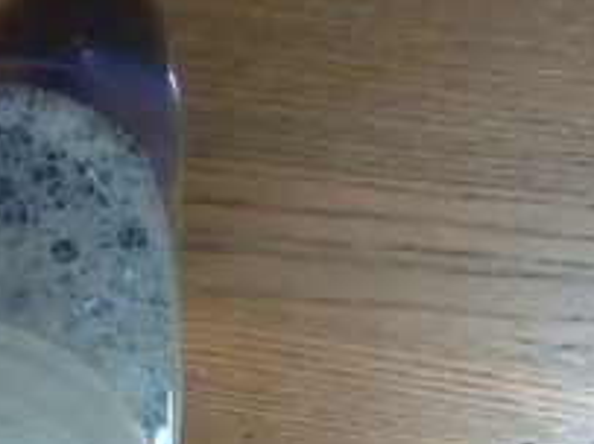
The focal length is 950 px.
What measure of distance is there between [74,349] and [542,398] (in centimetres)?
16.2

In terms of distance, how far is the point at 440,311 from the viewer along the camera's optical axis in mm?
222

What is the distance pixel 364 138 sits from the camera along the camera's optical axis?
0.205 metres

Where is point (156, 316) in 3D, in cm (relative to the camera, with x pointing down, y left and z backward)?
(1.0, 1.6, -10.4)

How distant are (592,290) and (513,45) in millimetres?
59

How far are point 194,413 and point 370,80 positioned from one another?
8.8 centimetres

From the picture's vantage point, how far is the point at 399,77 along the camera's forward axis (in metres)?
0.201

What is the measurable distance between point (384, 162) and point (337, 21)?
0.032 m

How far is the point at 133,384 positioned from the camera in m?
0.098

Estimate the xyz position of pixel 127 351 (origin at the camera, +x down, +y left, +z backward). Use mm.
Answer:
(14, 18, -98)

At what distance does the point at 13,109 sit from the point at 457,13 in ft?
0.393

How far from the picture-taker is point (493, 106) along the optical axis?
0.205 meters

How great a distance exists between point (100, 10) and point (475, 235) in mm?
94

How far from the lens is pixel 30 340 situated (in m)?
0.090

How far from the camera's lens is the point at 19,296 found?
9.2 cm

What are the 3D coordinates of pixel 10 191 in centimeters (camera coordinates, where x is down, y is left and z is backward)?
(-0.3, 3.0, -9.5)

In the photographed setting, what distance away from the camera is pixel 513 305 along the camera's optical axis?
223mm

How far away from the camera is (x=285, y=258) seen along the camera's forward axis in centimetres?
21.3
